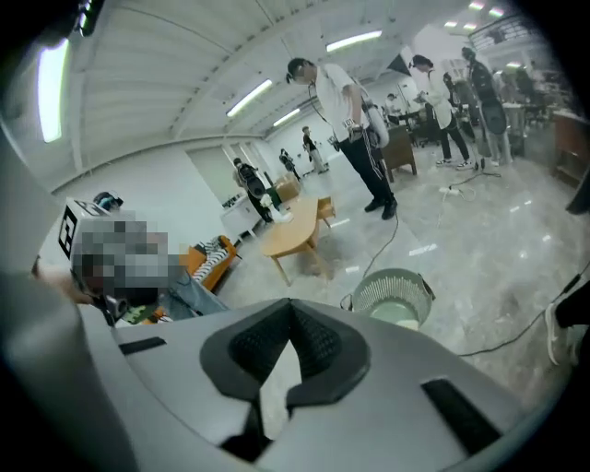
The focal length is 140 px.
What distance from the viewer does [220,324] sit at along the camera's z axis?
0.208ft

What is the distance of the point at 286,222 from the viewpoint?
1.363 meters

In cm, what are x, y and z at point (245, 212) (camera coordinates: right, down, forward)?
(-104.4, -43.0, 302.3)

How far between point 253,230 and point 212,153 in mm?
2372

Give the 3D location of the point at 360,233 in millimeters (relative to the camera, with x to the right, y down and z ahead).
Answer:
(706, 20, 1359)

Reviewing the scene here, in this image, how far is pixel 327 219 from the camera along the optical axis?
1953 mm

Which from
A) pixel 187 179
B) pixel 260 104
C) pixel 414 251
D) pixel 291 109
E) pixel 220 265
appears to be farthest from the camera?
pixel 291 109

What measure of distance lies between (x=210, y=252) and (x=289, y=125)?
4984mm

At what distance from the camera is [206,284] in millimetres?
1675

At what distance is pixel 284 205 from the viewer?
3.706m

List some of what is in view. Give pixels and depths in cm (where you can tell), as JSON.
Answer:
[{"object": "cloth", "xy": [410, 324]}, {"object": "basket", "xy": [395, 292], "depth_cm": 63.8}]

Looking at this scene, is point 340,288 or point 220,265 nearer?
point 340,288

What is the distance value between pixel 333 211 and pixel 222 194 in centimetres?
295.3

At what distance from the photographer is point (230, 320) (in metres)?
0.069

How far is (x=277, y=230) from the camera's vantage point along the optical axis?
1.328 m

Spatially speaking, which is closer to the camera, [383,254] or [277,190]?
[383,254]

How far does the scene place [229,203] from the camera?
3223mm

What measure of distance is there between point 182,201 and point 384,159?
3.497 meters
